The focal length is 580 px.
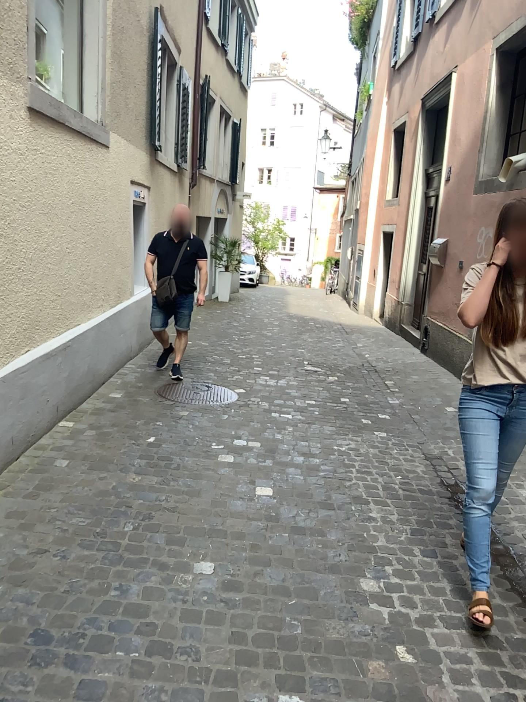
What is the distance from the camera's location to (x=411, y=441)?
14.1 ft

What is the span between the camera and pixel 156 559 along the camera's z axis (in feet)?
8.10

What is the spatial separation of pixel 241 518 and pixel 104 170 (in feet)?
11.0

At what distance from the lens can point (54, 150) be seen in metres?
3.72

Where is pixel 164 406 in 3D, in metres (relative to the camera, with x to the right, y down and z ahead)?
(-0.76, 0.49, 4.58)

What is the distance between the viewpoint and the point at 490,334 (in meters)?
2.39

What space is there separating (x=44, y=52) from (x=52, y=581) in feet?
10.7

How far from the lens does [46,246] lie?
3629mm

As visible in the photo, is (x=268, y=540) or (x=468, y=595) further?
(x=268, y=540)

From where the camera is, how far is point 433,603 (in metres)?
2.37

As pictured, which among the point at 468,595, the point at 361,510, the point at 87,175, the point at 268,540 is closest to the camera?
the point at 468,595

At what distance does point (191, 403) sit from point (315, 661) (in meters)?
2.90

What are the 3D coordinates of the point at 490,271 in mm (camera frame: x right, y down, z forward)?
(908, -285, 2322)

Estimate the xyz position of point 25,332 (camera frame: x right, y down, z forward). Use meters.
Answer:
(-1.36, -0.07, 3.36)

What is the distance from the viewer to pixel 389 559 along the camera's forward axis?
2.66 m

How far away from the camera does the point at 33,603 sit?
2.10 m

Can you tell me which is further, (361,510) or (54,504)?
(361,510)

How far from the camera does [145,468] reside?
11.1 feet

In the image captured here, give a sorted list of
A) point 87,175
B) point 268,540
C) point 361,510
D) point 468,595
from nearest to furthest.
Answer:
1. point 468,595
2. point 268,540
3. point 361,510
4. point 87,175

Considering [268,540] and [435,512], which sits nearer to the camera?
[268,540]

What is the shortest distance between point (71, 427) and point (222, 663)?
2.28 m

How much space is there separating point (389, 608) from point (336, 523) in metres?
0.67

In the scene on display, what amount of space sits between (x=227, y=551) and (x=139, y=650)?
0.71m
